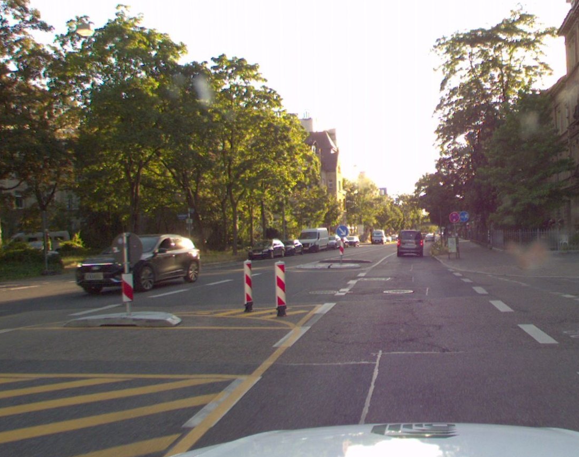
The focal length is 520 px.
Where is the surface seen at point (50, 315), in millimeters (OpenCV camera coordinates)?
(-4770, 1794, 12208)

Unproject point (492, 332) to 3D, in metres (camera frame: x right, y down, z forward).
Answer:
(3.05, 1.54, 7.26)

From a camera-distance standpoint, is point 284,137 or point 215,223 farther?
point 215,223

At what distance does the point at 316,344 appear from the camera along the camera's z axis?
7220mm

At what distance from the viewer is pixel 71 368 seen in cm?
685

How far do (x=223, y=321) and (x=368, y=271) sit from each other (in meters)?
12.3

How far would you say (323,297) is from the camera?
12716 millimetres

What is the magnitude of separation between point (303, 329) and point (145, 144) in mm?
23011

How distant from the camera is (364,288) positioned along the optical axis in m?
14.5

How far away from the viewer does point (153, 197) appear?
45.2 m

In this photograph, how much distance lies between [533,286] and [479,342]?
24.6 feet

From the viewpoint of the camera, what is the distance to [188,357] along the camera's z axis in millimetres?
6951

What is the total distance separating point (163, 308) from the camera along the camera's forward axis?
11997 millimetres

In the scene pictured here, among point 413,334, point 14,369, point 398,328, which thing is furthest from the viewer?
point 398,328

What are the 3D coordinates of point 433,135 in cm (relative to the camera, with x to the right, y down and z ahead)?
(1345, -853, 4593)

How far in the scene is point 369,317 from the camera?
30.2ft

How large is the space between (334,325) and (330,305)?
2.40m

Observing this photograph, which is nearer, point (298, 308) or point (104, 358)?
point (104, 358)

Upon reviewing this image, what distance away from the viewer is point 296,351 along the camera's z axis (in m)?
7.01

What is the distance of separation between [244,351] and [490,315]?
4.46 meters

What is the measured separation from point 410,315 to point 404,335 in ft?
6.71

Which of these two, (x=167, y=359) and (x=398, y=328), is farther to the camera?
(x=398, y=328)

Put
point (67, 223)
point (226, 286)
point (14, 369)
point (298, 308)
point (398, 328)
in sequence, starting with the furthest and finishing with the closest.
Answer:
point (67, 223), point (226, 286), point (298, 308), point (398, 328), point (14, 369)
